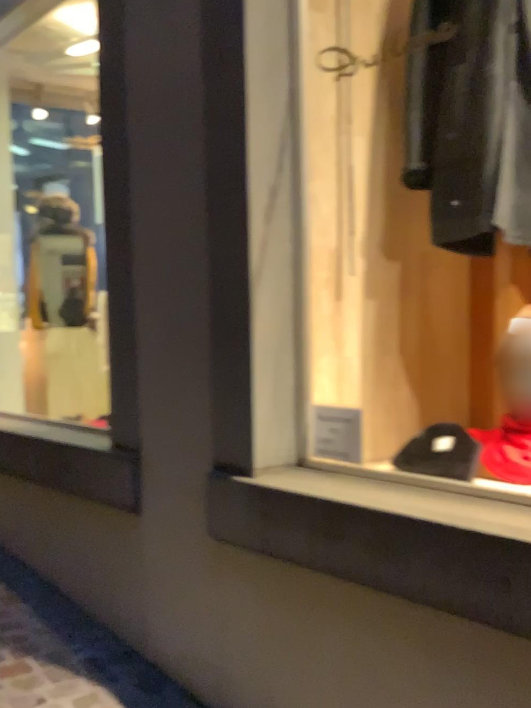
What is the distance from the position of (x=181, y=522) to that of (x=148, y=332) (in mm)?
557

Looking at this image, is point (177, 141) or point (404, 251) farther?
point (404, 251)

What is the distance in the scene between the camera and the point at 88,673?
8.43ft

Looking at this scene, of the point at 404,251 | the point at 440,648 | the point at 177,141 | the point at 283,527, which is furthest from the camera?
the point at 404,251

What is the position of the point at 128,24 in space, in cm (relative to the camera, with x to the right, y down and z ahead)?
(-40, -97, 263)

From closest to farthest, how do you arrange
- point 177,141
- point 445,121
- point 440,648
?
point 440,648 → point 445,121 → point 177,141

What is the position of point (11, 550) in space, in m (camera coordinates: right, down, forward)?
(-1.07, 0.83, 3.66)

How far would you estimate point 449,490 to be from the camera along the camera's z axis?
1811mm

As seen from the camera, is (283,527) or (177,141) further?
(177,141)

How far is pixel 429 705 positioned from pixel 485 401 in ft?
3.26

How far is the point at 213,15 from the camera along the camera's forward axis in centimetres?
227

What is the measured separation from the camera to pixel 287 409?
7.39 ft

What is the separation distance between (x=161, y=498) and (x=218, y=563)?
31cm

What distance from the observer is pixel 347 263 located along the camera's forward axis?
244 cm

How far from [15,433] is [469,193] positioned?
2158 mm

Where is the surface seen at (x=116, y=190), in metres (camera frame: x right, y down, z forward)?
(-0.46, -0.50, 2.71)

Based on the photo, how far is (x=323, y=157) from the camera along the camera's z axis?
2.30m

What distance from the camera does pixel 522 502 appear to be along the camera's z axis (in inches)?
65.5

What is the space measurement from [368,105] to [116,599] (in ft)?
5.73

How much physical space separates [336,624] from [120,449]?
1044mm

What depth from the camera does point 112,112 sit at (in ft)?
8.94

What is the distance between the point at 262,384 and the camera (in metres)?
2.19
